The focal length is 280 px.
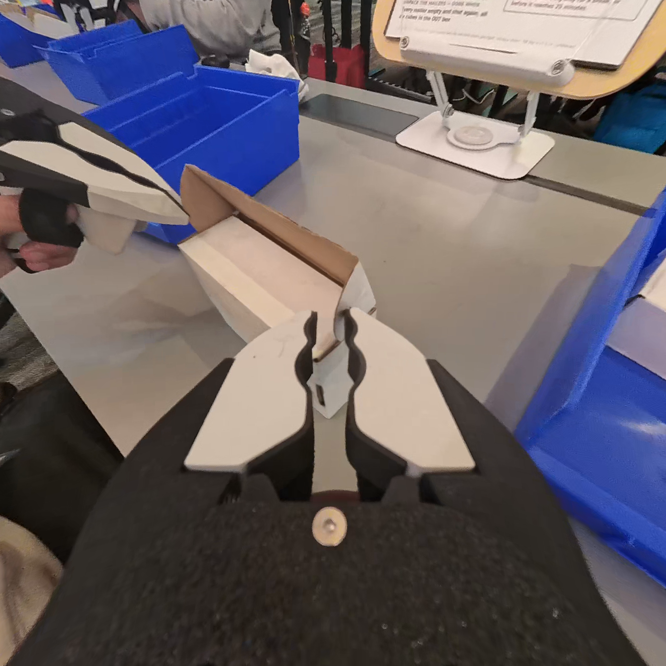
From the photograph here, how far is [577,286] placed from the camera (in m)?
0.303

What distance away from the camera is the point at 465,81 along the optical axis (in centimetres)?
205.6

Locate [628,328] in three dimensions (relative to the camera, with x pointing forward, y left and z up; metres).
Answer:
(0.240, -0.253, 0.004)

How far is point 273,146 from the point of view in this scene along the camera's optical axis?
41.5 cm

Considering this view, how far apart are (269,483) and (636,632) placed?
25.8 cm

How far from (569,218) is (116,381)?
22.08 inches

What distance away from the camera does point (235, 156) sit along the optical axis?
1.198 feet

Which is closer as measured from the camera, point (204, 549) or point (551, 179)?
point (204, 549)

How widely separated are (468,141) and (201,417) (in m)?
0.583

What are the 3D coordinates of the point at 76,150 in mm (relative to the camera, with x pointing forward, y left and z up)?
(180, 165, 118)

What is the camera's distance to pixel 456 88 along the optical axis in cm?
209.2

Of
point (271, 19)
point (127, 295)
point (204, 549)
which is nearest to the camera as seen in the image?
point (204, 549)

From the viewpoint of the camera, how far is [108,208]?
17.8 centimetres

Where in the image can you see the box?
(252, 274)

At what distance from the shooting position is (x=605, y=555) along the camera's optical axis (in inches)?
7.13

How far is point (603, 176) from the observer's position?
41.0 cm

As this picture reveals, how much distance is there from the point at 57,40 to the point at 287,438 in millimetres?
1177

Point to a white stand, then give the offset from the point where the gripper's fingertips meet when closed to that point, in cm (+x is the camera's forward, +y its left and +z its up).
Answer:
(475,144), offset (32.2, -23.8, 30.4)

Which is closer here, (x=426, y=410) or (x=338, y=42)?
(x=426, y=410)
